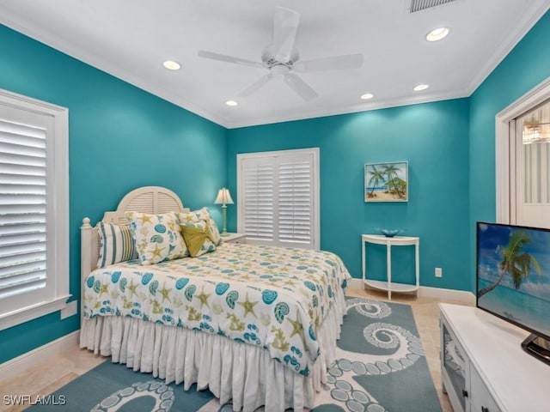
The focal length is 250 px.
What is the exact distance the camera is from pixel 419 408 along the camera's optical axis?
5.27 ft

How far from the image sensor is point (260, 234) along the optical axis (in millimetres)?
4375

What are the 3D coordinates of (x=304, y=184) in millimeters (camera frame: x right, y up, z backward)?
(476, 338, -4062)

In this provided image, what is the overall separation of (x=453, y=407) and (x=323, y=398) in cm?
79

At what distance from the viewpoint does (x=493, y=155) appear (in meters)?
2.58

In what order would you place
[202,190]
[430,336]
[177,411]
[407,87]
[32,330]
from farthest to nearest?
[202,190]
[407,87]
[430,336]
[32,330]
[177,411]

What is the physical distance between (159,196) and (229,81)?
162 cm

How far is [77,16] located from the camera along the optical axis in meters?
1.91

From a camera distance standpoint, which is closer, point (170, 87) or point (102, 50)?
point (102, 50)

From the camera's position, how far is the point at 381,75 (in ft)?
9.22

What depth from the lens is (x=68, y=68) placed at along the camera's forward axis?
7.41ft

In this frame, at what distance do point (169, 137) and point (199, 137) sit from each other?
0.62m

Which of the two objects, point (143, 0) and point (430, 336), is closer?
point (143, 0)

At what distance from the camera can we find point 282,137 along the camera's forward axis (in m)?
4.23

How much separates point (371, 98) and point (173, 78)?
2546mm

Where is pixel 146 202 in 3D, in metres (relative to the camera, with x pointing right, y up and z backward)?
(-1.50, 0.05, -2.96)

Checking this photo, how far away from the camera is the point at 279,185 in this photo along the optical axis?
167 inches

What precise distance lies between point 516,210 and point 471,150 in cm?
107

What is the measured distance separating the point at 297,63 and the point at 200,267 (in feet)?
6.14

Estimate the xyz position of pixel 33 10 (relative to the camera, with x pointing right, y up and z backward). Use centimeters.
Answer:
(-176, 142, -184)

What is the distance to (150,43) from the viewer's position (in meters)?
2.24

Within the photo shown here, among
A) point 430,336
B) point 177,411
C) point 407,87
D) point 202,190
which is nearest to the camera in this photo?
point 177,411
